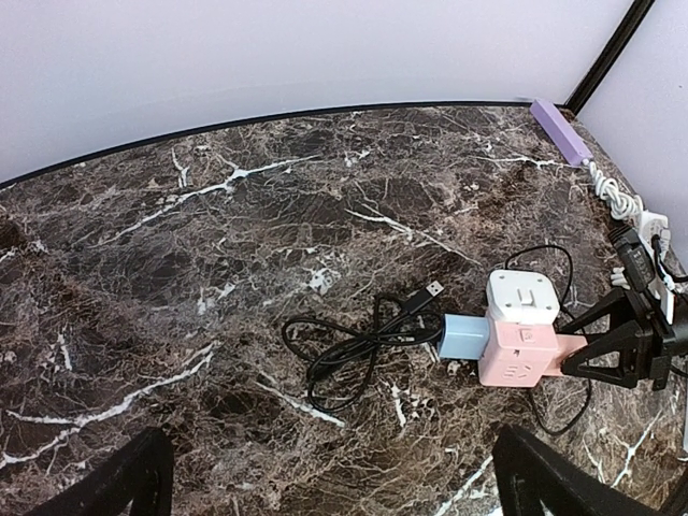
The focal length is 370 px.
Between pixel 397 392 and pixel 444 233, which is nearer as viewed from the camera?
pixel 397 392

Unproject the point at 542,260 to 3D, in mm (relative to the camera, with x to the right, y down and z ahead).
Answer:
(273, 2, 432)

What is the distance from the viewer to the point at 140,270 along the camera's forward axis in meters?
0.336

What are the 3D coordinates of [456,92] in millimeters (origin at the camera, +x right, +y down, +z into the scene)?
(216, -295, 586)

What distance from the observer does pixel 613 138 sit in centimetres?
66.2

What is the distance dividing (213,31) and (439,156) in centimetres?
34.0

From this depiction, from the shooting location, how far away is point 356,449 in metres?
0.290

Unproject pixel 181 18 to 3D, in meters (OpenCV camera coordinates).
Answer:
(-0.169, -0.264, 0.322)

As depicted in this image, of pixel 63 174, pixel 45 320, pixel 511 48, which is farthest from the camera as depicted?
pixel 511 48

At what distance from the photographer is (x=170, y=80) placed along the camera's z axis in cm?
38.4

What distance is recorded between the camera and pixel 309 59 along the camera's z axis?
438 millimetres

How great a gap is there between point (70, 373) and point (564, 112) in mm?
970

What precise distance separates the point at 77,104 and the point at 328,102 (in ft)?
1.153

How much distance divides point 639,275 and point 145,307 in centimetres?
43.7

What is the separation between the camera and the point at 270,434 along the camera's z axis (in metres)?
0.285

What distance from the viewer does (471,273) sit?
402 millimetres

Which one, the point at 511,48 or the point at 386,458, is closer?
the point at 386,458

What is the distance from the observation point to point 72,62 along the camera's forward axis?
300 mm

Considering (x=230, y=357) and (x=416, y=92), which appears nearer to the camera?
(x=230, y=357)

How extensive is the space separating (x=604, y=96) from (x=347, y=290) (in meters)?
0.803

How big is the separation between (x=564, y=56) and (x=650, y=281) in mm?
605

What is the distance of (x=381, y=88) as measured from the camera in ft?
1.730

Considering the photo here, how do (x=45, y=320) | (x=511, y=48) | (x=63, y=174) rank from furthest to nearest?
(x=511, y=48), (x=63, y=174), (x=45, y=320)
